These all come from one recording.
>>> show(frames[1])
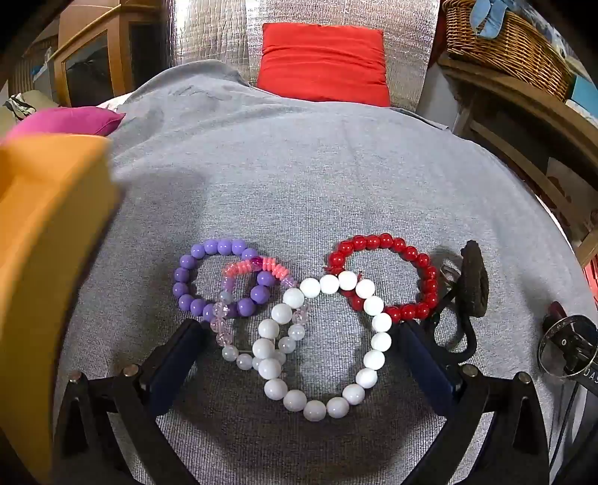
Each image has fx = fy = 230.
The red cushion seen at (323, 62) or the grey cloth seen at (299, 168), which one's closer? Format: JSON {"result": "grey cloth"}
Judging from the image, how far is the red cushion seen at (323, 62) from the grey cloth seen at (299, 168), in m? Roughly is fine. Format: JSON {"result_m": 0.57}
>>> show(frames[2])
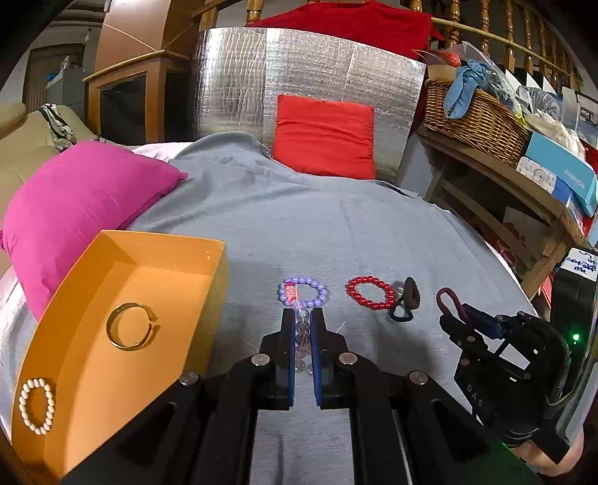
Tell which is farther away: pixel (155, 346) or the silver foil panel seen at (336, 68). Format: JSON {"result": "silver foil panel seen at (336, 68)"}
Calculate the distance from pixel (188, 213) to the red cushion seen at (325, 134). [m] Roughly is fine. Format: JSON {"result_m": 0.62}
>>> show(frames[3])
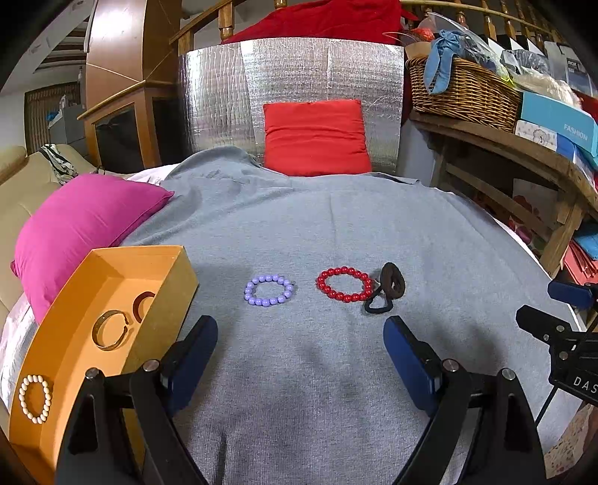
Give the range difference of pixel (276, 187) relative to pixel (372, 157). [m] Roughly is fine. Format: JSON {"result_m": -0.39}
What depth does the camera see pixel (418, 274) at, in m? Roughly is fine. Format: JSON {"result_m": 0.29}
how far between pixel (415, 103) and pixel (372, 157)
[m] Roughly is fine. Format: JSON {"result_m": 0.36}
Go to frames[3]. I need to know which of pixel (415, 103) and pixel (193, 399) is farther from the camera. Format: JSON {"result": "pixel (415, 103)"}
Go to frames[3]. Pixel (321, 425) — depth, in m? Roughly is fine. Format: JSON {"result_m": 0.15}
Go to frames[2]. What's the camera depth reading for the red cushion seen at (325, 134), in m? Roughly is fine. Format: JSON {"result_m": 0.78}
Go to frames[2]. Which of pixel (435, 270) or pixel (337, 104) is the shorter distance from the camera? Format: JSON {"result": "pixel (435, 270)"}
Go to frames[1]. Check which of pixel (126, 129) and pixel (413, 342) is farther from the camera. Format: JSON {"result": "pixel (126, 129)"}
